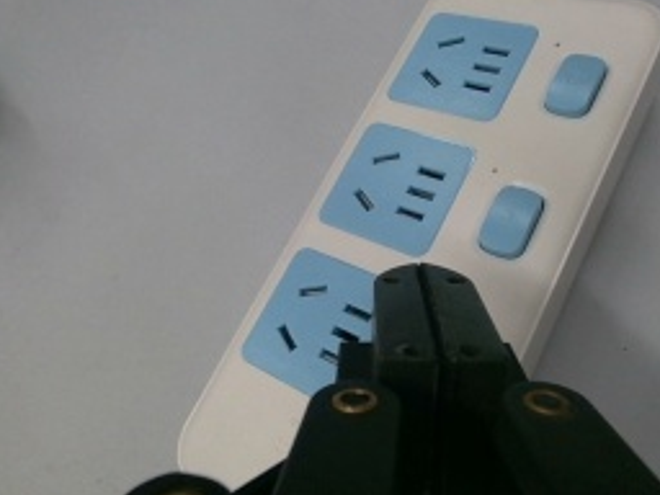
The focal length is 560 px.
Please compute the straight-line distance between the strip seen at [460, 192] and pixel [279, 429].
Options: 0.074 metres | 0.043 metres
0.074 metres

Give me the depth of the strip seen at [460, 192].
Options: 0.143 metres | 0.067 metres
0.143 metres

Is distance camera to pixel [256, 473] smaller than 0.05 metres?
Options: No | Yes
No

Tell which is farther away: pixel [279, 429] or pixel [643, 184].
Options: pixel [643, 184] | pixel [279, 429]
pixel [643, 184]

Tell me which of pixel [339, 101] and pixel [630, 269] sits nearer to the lens.
Options: pixel [630, 269] | pixel [339, 101]
pixel [630, 269]

Guess how far pixel [60, 357] is from the lens.
Options: 0.067 metres | 0.119 metres | 0.210 metres
0.210 metres

How far away from the viewer does pixel [614, 11] sit?
Options: 1.528 metres | 0.323 metres | 0.149 metres | 0.703 metres
0.149 metres

